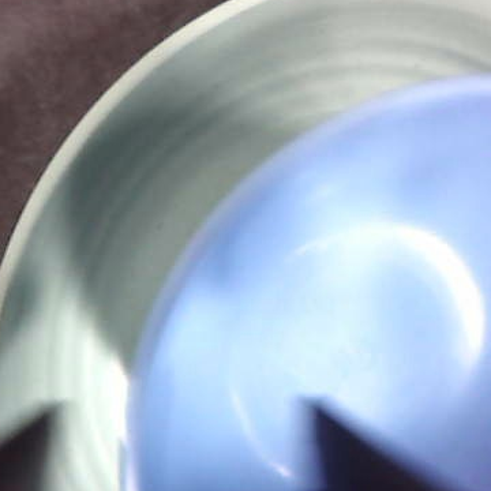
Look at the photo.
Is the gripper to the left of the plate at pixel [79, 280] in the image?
nope
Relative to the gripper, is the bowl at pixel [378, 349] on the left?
nope
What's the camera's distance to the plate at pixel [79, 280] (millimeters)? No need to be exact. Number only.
152
